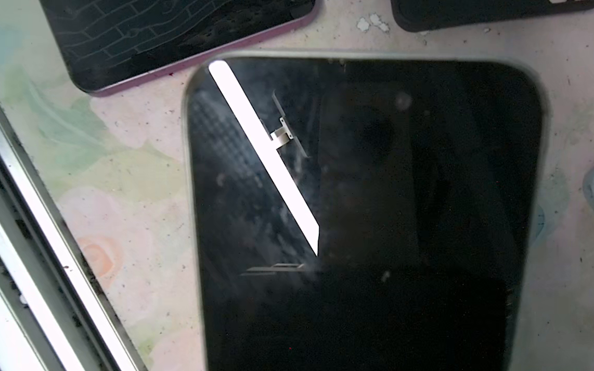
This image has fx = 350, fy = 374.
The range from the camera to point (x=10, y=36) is 237 millimeters.
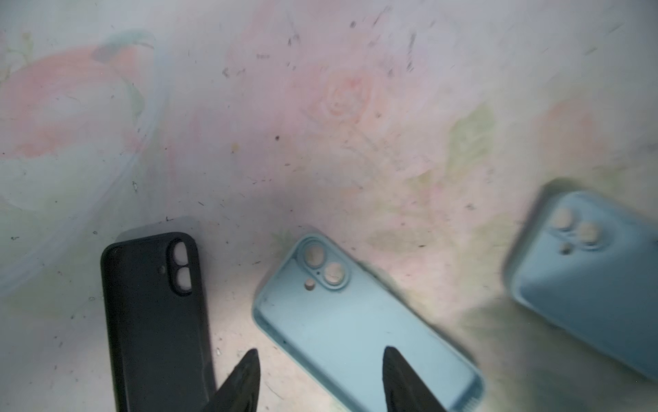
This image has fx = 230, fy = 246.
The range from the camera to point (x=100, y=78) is 185 millimeters.
